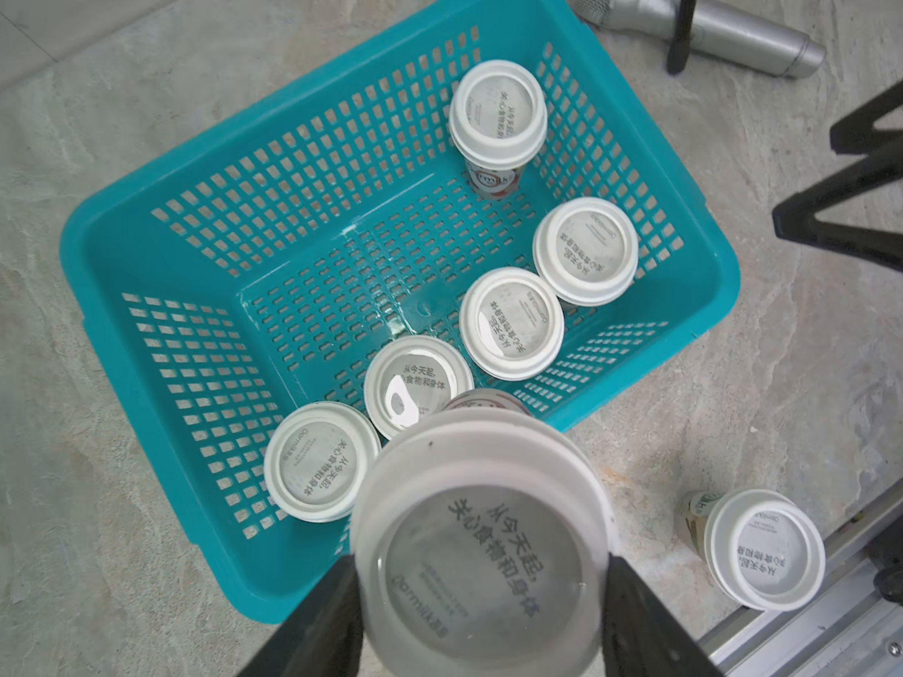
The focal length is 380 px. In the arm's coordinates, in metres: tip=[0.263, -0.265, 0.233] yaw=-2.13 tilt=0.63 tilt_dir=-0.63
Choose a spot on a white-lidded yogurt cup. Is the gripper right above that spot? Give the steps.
White-lidded yogurt cup: pixel (481, 504)
Where the gripper would land: (487, 568)
Error right in the image ≈ -0.002 m
Error up in the image ≈ 0.016 m
Image right, in the arm's axes = (cos(yaw), sin(yaw)) = (cos(-2.13), sin(-2.13)) = (-0.531, -0.848)
Image up, in the arm's axes = (-sin(yaw), cos(yaw)) = (0.848, -0.531)
Move = error right × image right + error up × image up = -0.002 × (-0.531, -0.848) + 0.016 × (0.848, -0.531) = (0.015, -0.007) m
New position = tip + move = (0.263, -0.265) + (0.015, -0.007) = (0.278, -0.272) m
Distance to move = √(0.015² + (-0.007)²) = 0.017 m
Lined up (within 0.02 m)? 0.017 < 0.02, so yes
